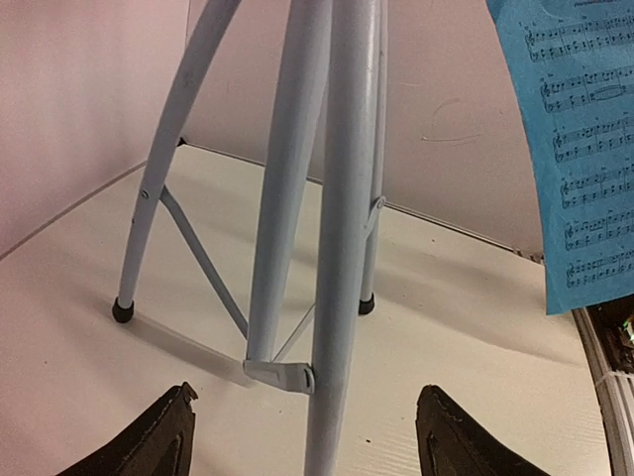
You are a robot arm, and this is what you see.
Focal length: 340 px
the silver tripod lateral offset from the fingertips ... right by 10 mm
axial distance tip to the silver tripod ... 30 mm
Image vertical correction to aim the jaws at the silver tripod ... up
